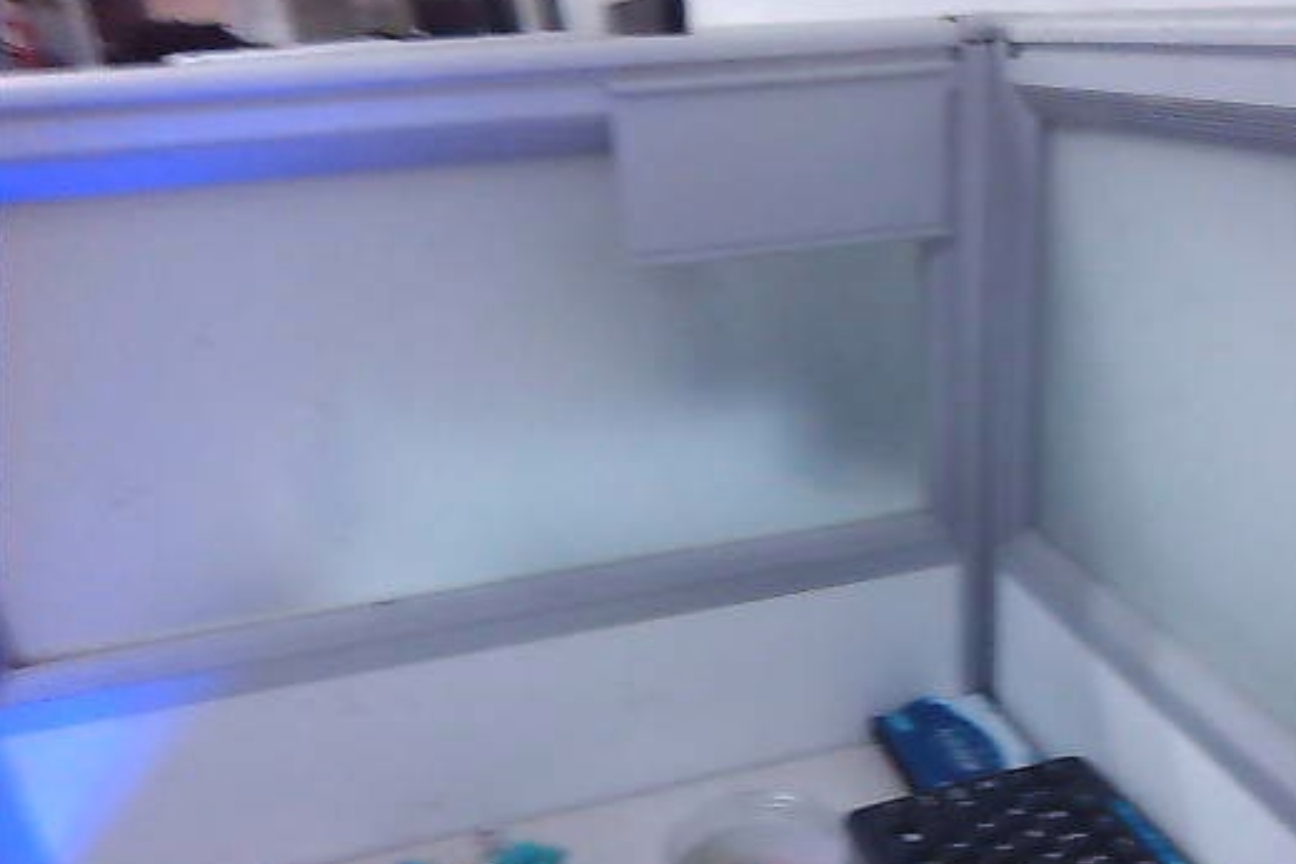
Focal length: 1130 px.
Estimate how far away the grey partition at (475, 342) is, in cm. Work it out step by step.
Real size ≈ 43.8 cm
Edges: (465, 44), (493, 820)
Apparent size = √((493 - 465)² + (820 - 44)²) = 777 px
Distance from the camera = focal length · real size / apparent size = 1130 · 43.8 / 777 = 63.7 cm
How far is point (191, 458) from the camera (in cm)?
58.7
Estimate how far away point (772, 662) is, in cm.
72.2
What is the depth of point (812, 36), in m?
0.582
